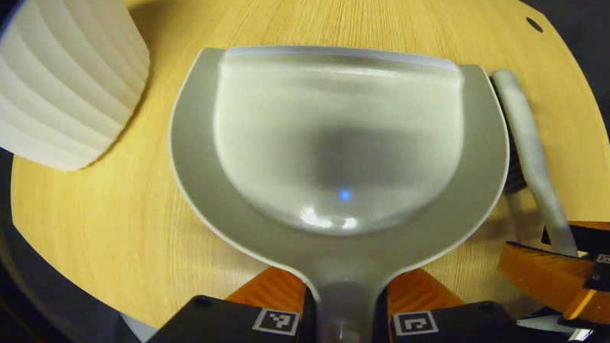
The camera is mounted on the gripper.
The camera sees the dustpan at column 343, row 138 at a depth of 167 millimetres.
The estimated distance from point column 322, row 87 to the dustpan at column 343, row 138 is 48 millimetres.
Measured in 3D, the distance from point column 423, row 280 to point column 219, row 87 is 200 millimetres.
Point column 320, row 101 appears at a camera distance of 172 millimetres.
Measured from the camera, point column 322, row 87 is 172 millimetres away.
From where the picture was taken, point column 219, row 87 is about 179 millimetres away.
